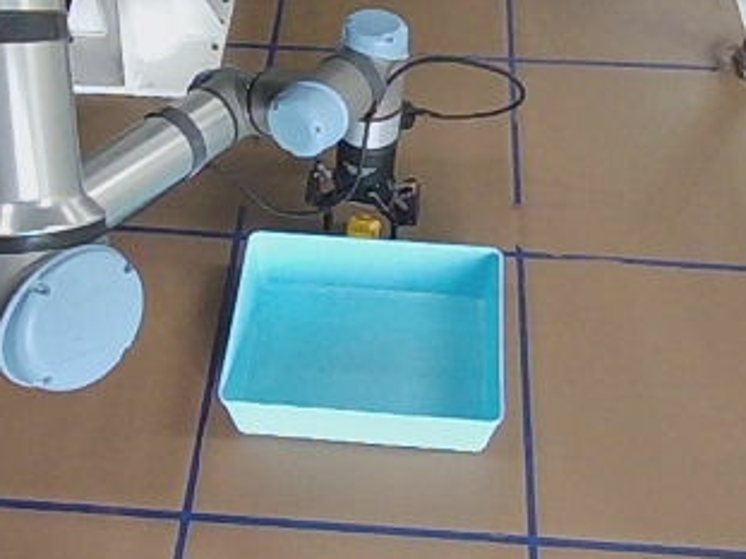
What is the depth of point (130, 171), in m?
0.89
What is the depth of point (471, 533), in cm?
101.1
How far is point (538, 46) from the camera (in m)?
1.48
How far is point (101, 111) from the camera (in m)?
1.40
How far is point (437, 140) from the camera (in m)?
1.36
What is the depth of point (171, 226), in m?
1.26
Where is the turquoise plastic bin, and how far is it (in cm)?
(377, 341), 114.9 cm
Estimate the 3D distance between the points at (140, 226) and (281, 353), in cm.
29.8
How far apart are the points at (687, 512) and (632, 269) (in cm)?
34.2
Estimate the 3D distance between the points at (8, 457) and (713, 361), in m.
0.89
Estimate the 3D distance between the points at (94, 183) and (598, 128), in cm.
83.1
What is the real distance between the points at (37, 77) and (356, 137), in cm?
48.1
